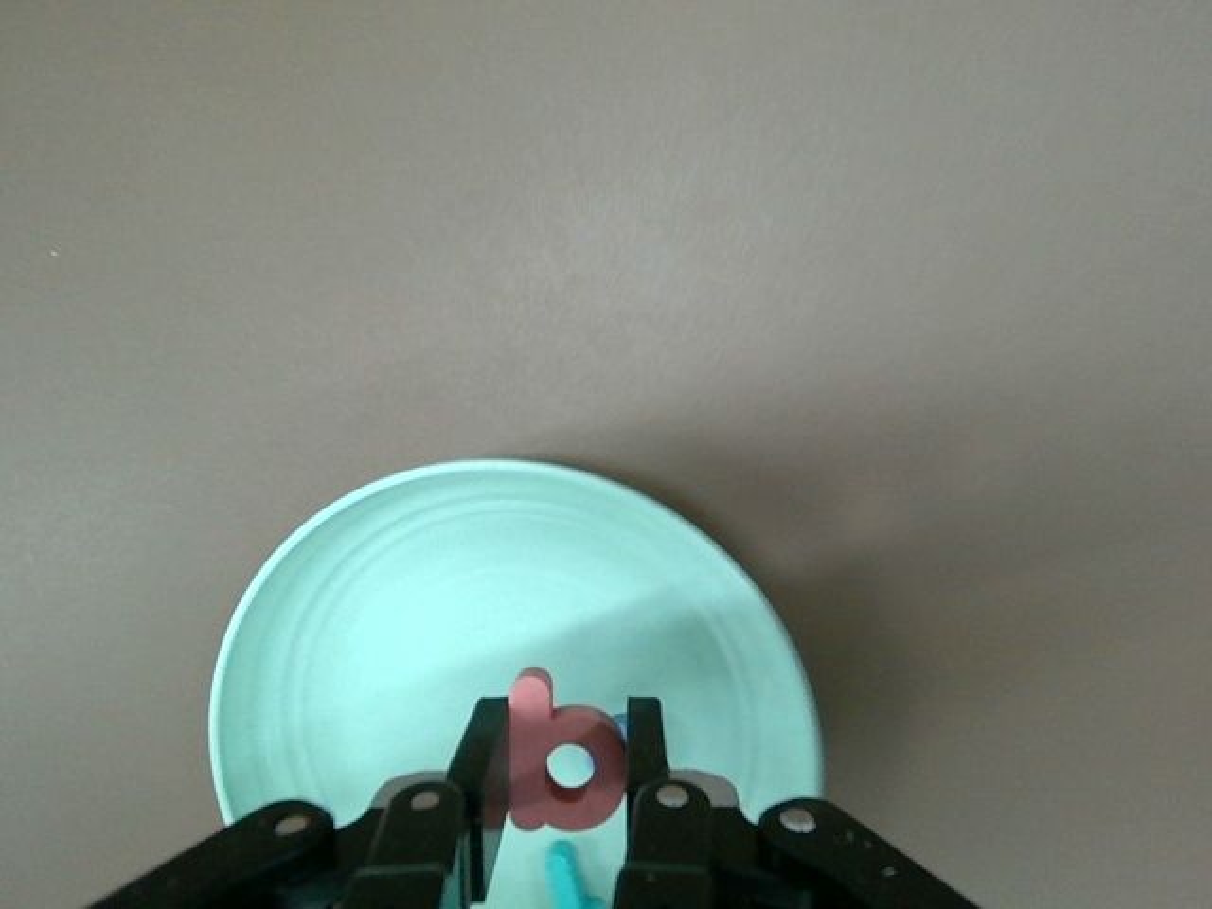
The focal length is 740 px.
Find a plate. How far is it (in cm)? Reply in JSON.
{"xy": [451, 576], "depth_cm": 24.7}
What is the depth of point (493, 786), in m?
0.137
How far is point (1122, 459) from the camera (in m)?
0.227
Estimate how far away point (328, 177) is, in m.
0.240
